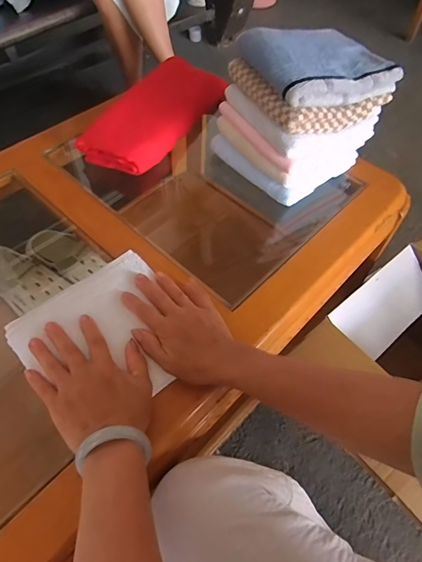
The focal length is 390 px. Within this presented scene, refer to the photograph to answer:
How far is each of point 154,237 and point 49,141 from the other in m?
0.530

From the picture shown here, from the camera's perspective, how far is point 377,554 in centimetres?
68.6

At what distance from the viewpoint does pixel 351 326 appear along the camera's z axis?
0.746 m

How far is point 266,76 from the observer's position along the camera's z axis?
543mm

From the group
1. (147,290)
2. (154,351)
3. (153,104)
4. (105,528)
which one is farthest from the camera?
(153,104)

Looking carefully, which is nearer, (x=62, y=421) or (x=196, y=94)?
(x=62, y=421)

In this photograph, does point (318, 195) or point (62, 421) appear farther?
point (318, 195)

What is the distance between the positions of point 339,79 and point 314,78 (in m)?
0.037

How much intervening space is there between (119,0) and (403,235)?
3.264 ft

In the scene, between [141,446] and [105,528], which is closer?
[105,528]

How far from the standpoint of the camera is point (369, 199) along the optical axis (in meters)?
0.642

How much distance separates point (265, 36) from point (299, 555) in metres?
0.633

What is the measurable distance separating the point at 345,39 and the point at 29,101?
53.81 inches

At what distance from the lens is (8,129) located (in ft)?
5.145

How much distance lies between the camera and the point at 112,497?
1.028ft

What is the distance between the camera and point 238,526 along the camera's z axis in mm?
381

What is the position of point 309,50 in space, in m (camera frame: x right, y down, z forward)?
(0.140, -0.327, 0.554)

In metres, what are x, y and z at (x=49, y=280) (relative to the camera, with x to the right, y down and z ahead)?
(-0.340, -0.002, 0.821)

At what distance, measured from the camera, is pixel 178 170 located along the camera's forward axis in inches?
42.83

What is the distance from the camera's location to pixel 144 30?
1030mm

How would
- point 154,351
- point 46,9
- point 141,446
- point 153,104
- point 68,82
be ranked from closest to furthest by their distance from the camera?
point 141,446
point 154,351
point 153,104
point 46,9
point 68,82

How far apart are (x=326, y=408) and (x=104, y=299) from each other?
291 millimetres

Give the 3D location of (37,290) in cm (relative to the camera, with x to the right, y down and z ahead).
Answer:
(-35.9, 2.0, 80.7)
